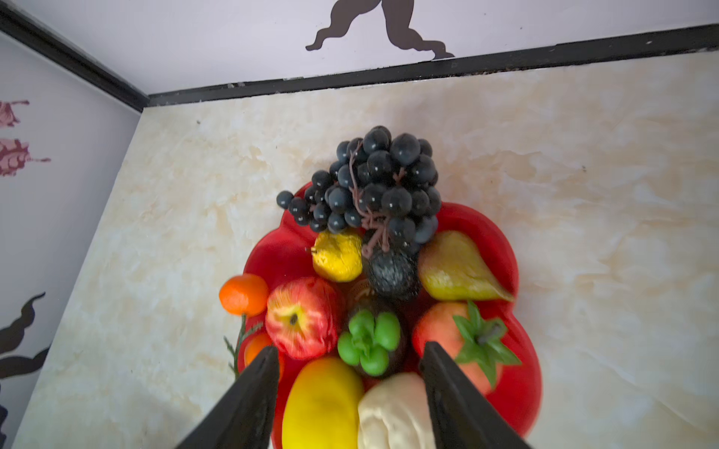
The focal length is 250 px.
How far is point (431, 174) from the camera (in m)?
0.169
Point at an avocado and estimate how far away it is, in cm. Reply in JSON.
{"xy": [390, 272], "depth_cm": 20.6}
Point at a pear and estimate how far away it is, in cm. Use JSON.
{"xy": [455, 268], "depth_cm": 17.9}
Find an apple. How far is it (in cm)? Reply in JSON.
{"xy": [302, 316], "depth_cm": 20.9}
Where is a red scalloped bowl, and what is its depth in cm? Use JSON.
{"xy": [486, 229], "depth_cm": 19.3}
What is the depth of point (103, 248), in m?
0.452
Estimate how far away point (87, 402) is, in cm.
37.0
